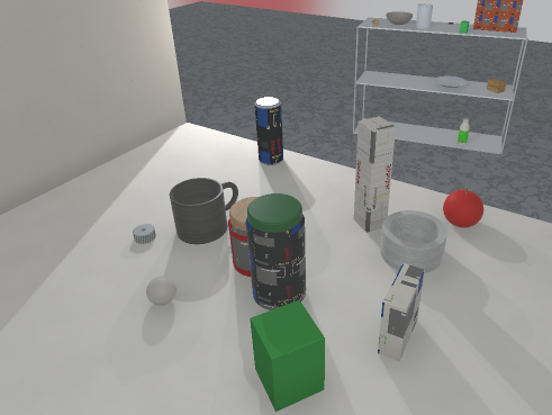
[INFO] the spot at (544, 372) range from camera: 551 mm.
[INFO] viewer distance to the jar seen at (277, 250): 592 mm.
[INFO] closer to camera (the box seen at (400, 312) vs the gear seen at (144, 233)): The box.
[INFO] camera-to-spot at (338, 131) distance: 2820 mm.
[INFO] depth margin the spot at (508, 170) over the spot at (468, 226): 1575 mm.
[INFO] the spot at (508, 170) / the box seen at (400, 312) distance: 2116 mm.
